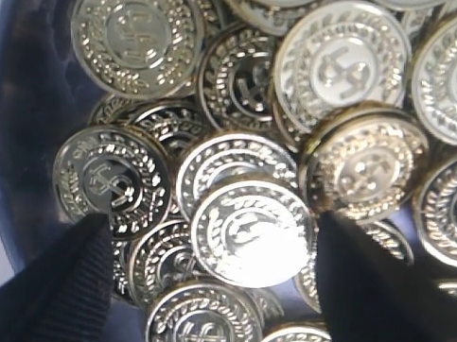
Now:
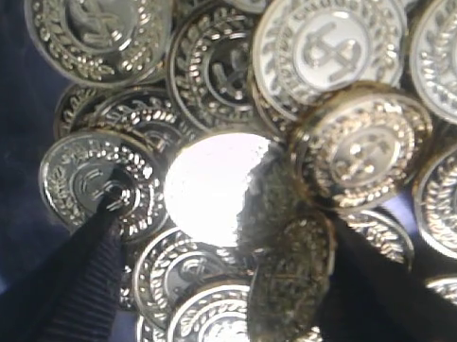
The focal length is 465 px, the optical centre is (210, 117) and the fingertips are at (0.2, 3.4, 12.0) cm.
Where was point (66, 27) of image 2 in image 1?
[108, 46]
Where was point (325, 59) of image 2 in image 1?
[337, 79]
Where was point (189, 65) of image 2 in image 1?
[216, 79]
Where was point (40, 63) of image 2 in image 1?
[81, 76]
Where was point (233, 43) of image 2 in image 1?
[255, 61]
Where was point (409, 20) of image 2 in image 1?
[412, 48]
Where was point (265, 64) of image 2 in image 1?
[284, 80]
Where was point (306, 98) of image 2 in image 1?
[319, 113]
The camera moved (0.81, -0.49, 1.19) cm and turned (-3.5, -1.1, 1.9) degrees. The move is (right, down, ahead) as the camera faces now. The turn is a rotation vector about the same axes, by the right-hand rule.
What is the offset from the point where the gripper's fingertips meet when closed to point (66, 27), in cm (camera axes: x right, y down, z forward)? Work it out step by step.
Same point in image 1: (108, 46)
Lens distortion: small
Without the rotation = (108, 46) rotated by (3.5, 1.1, -1.9) degrees = (113, 20)
Shift in x = 113 - 66 = 47 px
Pixels from centre = 113 - 210 = -97 px
Depth = (focal length · move right - pixels from centre · move ahead) / shift = (465 · 0.81 - (-97) · 1.19) / 47 = (376.65 - (-115.43)) / 47 = 492.08 / 47 = 10.5 cm
Right of the camera = (x - centre x) · depth / focal length = (66 - 210) · 10.5 / 465 = -3.3 cm
Down from the camera = (y - centre y) · depth / focal length = (27 - 117) · 10.5 / 465 = -2.0 cm
Offset = (right, down, depth) - fingertips = (-3.3, -2.0, 10.5) - (0.2, 3.4, 12.0) = (-3.5, -5.4, -1.5) cm
Would the fingertips close on that exact spot? no
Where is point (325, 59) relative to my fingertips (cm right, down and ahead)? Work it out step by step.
Same point in image 1: (337, 79)
Lens distortion: small
Without the rotation = (337, 79) rotated by (3.5, 1.1, -1.9) degrees = (346, 46)
Shift in x = 346 - 325 = 21 px
Pixels from centre = 346 - 210 = 136 px
Depth = (focal length · move right - pixels from centre · move ahead) / shift = (465 · 0.81 - 136 · 1.19) / 21 = (376.65 - 161.84) / 21 = 214.81 / 21 = 10.2 cm
Right of the camera = (x - centre x) · depth / focal length = (325 - 210) · 10.2 / 465 = 2.5 cm
Down from the camera = (y - centre y) · depth / focal length = (59 - 117) · 10.2 / 465 = -1.3 cm
Offset = (right, down, depth) - fingertips = (2.5, -1.3, 10.2) - (0.2, 3.4, 12.0) = (2.3, -4.7, -1.8) cm
Would the fingertips close on that exact spot? no
